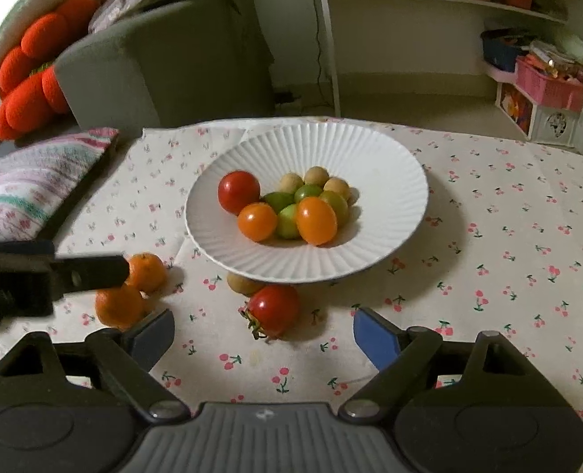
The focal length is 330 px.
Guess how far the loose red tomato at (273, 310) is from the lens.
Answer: Approx. 8.4 in.
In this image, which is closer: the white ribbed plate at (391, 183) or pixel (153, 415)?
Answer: Pixel (153, 415).
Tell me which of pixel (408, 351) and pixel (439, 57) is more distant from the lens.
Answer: Pixel (439, 57).
